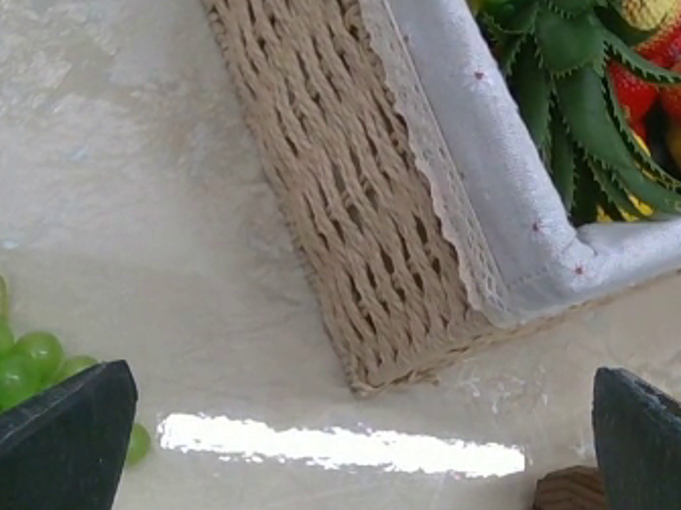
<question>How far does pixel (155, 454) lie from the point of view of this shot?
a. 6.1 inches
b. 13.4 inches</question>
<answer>b</answer>
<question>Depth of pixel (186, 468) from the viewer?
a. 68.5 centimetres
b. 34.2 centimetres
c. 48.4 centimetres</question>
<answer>b</answer>
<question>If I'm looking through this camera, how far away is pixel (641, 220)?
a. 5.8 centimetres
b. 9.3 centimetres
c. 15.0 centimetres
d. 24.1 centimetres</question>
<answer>d</answer>
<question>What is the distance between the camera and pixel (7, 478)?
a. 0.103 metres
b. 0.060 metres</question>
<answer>a</answer>
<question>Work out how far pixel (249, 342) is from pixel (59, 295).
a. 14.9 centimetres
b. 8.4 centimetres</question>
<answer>b</answer>
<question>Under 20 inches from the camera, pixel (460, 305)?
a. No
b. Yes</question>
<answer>b</answer>
